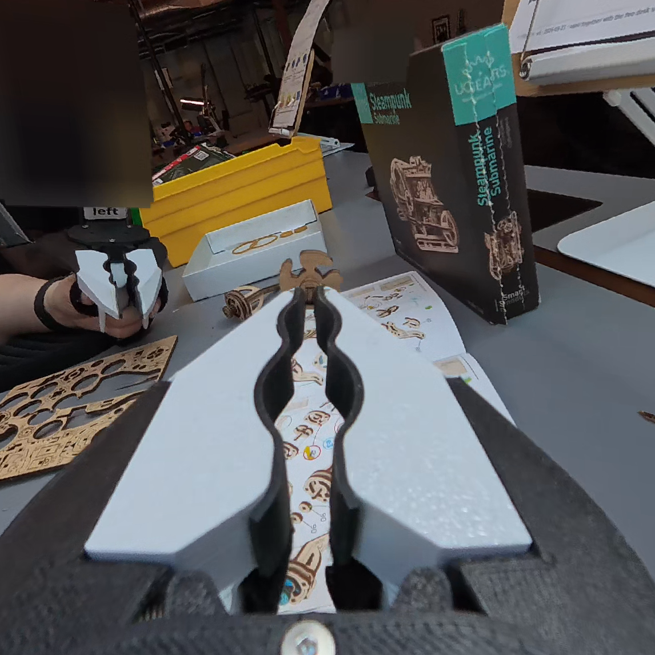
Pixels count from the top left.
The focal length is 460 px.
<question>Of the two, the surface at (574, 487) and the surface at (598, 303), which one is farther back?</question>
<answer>surface at (598, 303)</answer>
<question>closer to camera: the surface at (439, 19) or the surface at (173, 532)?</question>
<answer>surface at (173, 532)</answer>
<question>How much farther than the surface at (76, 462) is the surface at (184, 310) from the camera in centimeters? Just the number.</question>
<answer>44.7</answer>
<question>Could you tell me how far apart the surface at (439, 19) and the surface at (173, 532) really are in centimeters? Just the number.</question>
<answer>604.6</answer>
